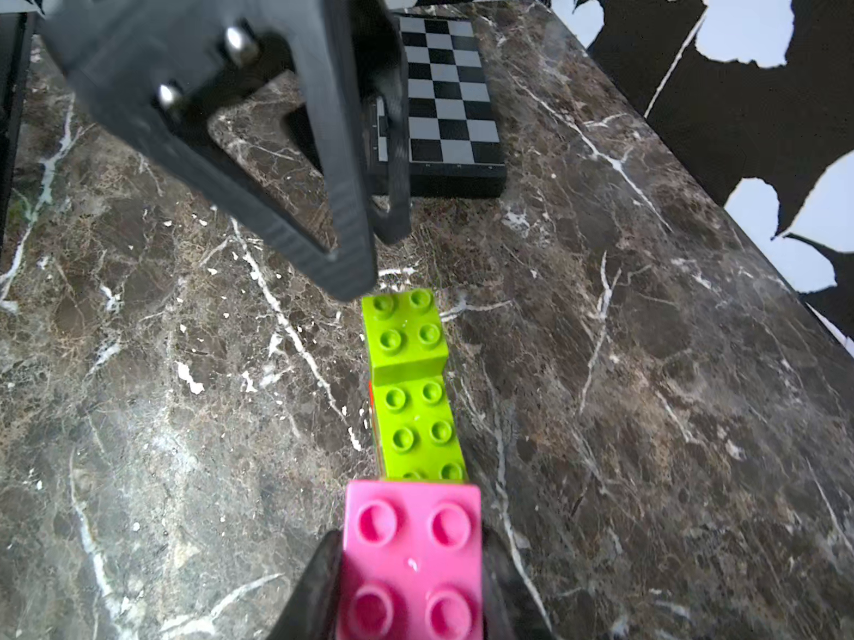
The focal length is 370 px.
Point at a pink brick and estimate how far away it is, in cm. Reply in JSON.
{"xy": [413, 602], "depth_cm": 7.8}
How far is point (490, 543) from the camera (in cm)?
8.5
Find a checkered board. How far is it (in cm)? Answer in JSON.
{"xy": [456, 148], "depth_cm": 37.7}
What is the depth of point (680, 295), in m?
0.358
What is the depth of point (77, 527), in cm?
23.4
